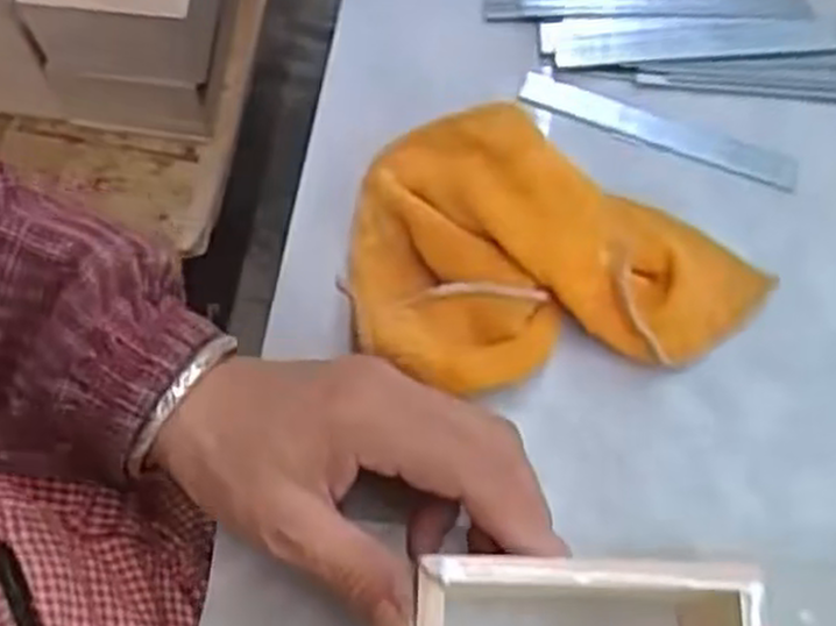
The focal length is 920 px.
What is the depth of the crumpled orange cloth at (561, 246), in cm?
34.2
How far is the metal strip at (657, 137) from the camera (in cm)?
37.9
